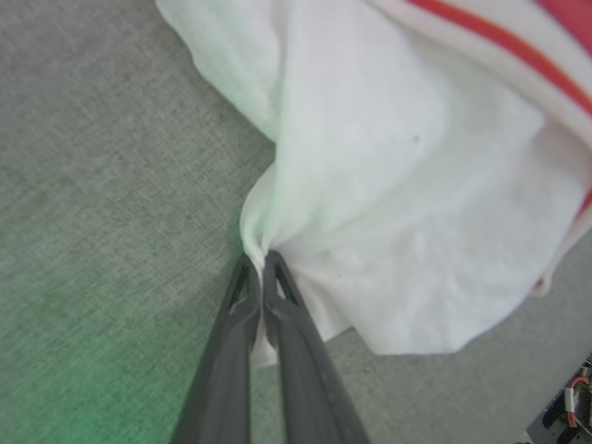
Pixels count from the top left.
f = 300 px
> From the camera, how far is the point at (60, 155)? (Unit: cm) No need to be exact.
7
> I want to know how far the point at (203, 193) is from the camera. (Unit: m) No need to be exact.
0.08
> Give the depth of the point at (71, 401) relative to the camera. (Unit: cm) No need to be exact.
8
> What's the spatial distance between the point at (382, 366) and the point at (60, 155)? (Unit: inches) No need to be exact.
5
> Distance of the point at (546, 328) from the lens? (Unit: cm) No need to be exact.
14
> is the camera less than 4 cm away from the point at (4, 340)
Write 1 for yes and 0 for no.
0
